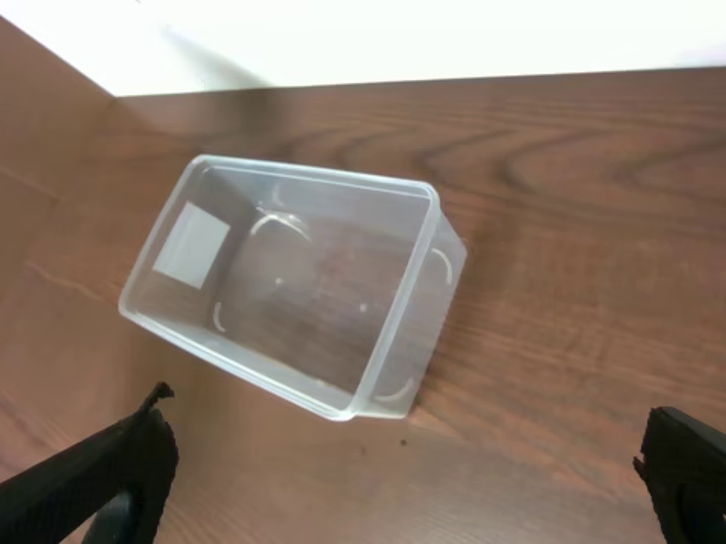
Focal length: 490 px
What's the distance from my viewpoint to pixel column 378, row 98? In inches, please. 22.6 in
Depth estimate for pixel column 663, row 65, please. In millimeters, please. 394 mm
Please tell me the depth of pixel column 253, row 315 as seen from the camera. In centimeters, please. 54.9 cm
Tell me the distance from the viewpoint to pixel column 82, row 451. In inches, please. 3.1 in
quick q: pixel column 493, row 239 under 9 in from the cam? no
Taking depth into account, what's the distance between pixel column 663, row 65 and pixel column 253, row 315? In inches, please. 18.2 in
